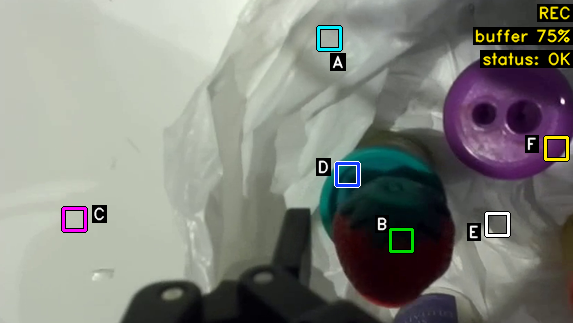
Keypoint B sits 158 millimetres from the camera.
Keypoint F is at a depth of 163 millimetres.
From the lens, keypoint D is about 199 millimetres away.
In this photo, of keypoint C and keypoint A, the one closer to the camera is keypoint A.
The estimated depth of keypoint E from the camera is 234 millimetres.
